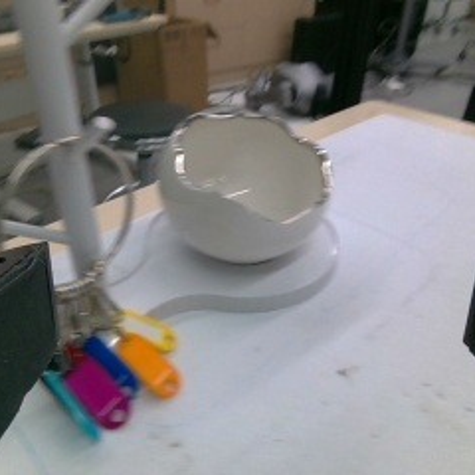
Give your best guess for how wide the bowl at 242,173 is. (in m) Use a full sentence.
The real-world width of the bowl at 242,173 is close to 0.133 meters.
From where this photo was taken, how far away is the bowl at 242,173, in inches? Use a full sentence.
The range from the camera to the bowl at 242,173 is 15.0 inches.
